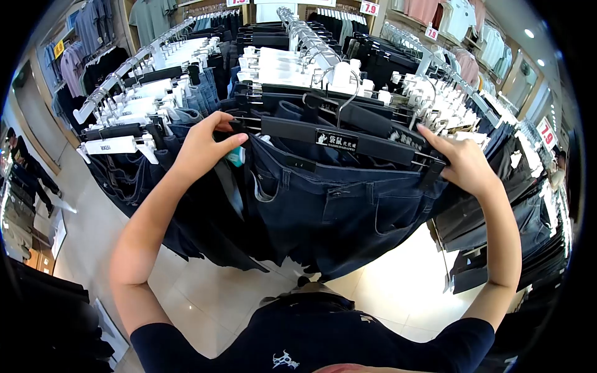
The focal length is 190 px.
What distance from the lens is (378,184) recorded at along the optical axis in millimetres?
278

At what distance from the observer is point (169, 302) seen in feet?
3.418

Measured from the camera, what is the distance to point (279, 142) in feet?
1.129

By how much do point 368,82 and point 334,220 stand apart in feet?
1.036

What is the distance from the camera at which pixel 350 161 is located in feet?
1.008

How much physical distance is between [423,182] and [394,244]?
0.655ft

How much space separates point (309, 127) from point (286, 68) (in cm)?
22.8

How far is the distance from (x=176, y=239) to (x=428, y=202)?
2.973ft

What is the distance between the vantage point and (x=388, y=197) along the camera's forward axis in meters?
0.287

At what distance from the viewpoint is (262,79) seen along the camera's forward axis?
1.264 feet

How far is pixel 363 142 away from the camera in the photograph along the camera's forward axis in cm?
23.8

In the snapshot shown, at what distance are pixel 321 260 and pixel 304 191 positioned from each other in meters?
0.327

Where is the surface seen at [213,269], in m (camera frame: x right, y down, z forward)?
(-0.493, 0.617, 1.082)

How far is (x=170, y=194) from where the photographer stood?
0.732 feet

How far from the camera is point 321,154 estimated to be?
300mm

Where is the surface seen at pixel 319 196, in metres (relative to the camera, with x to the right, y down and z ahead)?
(0.054, 0.038, 0.338)

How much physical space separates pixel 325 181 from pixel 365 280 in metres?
1.312

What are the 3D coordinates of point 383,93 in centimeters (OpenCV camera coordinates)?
(18.7, -16.2, 32.1)
